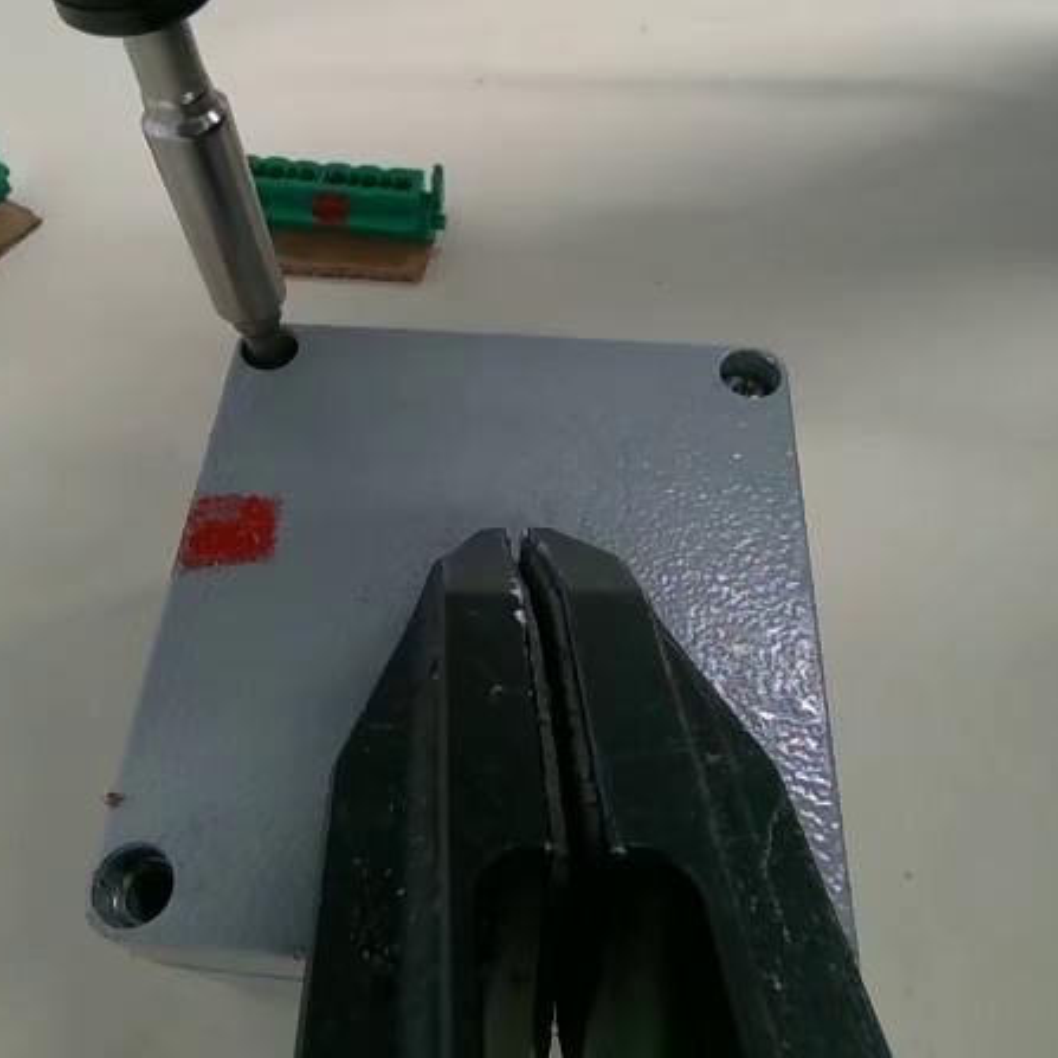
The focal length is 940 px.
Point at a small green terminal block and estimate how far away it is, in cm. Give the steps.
Position in the image: (308, 195)
Edges: (344, 231), (348, 167)
Size in pixels = sqrt((348 - 344)^2 + (231 - 167)^2) = 64 px
True size: about 1.3 cm
Depth = focal length * true size / size in pixels = 940 * 1.3 / 64 = 19.1 cm
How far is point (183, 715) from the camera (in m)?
0.095
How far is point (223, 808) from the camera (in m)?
0.089
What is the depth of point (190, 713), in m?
0.095
